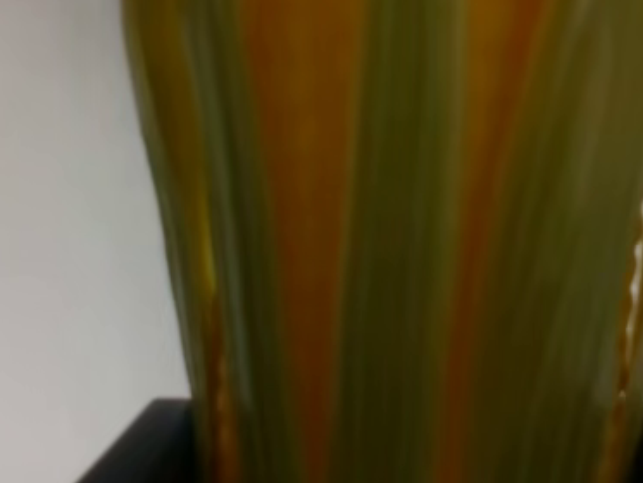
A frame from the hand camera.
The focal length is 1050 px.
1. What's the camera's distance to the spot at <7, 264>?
The camera is 8.3 inches from the spot at <7, 264>.
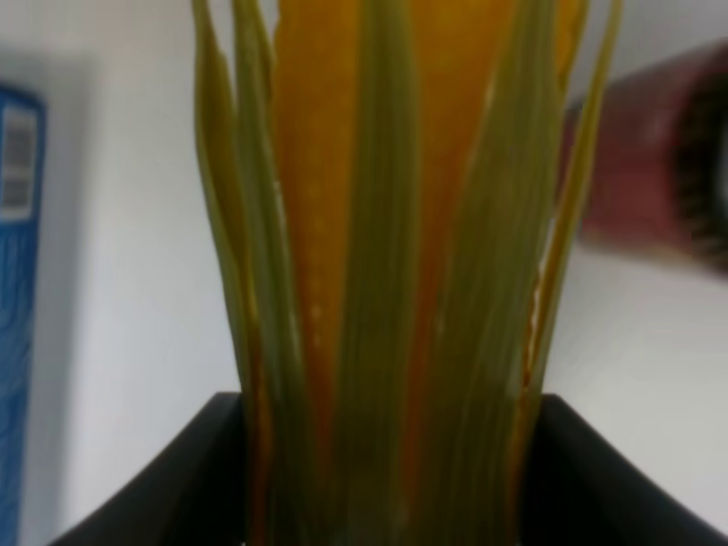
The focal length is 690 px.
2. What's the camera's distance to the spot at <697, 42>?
The camera is 10.9 inches from the spot at <697, 42>.
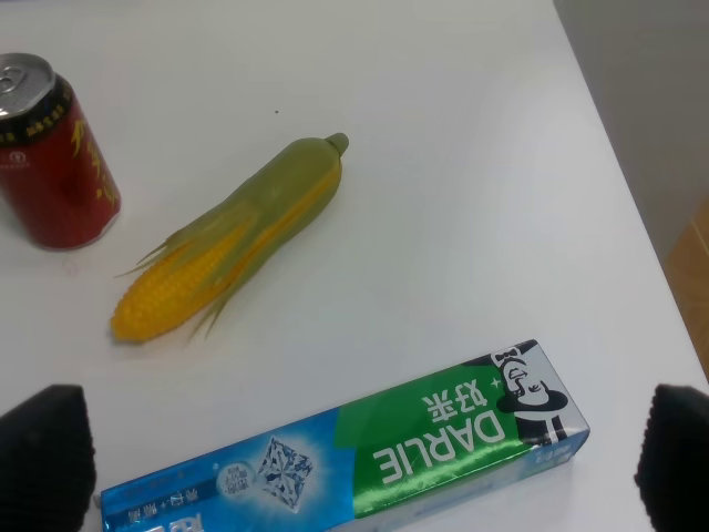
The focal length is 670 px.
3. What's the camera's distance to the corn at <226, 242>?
The camera is 16.5 inches from the corn at <226, 242>.
